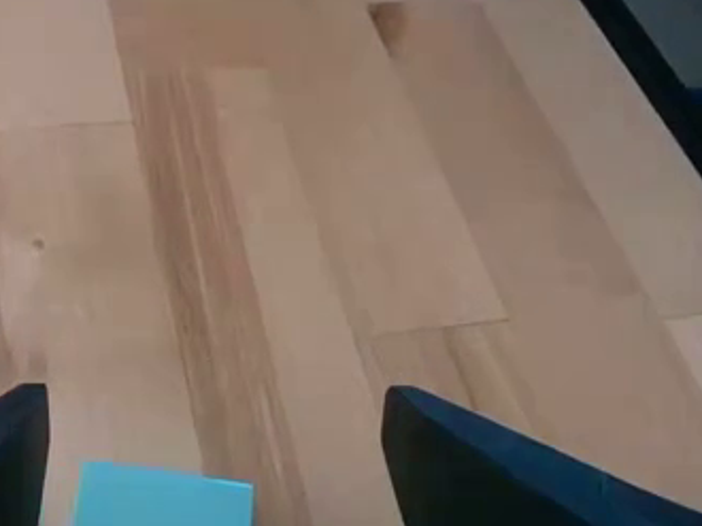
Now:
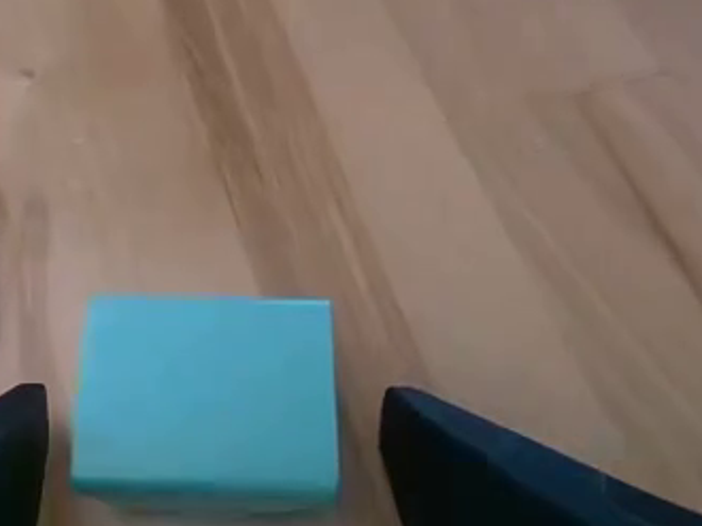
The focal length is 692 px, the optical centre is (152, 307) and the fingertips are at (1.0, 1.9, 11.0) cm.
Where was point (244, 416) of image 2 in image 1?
out of view
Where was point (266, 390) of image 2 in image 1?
out of view
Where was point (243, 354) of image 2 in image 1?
[188, 523]
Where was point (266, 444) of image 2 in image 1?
out of view
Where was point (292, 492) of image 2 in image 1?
out of view
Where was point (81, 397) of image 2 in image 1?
out of view
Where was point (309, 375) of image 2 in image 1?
out of view
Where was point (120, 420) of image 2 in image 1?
out of view
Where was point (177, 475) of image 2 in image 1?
out of view
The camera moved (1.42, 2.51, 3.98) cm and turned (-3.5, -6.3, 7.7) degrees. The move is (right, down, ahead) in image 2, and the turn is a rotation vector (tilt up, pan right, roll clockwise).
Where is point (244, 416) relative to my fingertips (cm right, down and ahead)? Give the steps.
Match in image 1: out of view, so can't triangulate
Depth ≈ 9.5 cm
Right of the camera = (x - centre x) * depth / focal length = (244 - 152) * 9.5 / 692 = 1.3 cm
Down from the camera = (y - centre y) * depth / focal length = (416 - 307) * 9.5 / 692 = 1.5 cm
Offset = (right, down, depth) - fingertips = (1.3, 1.5, 9.5) - (1.0, 1.9, 11.0) = (0.3, -0.4, -1.5) cm
Between the fingers? yes
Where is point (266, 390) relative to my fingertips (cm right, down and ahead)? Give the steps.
Match in image 1: out of view, so can't triangulate
Depth ≈ 9.6 cm
Right of the camera = (x - centre x) * depth / focal length = (266 - 152) * 9.6 / 692 = 1.6 cm
Down from the camera = (y - centre y) * depth / focal length = (390 - 307) * 9.6 / 692 = 1.2 cm
Offset = (right, down, depth) - fingertips = (1.6, 1.2, 9.6) - (1.0, 1.9, 11.0) = (0.6, -0.7, -1.4) cm
Between the fingers? maybe
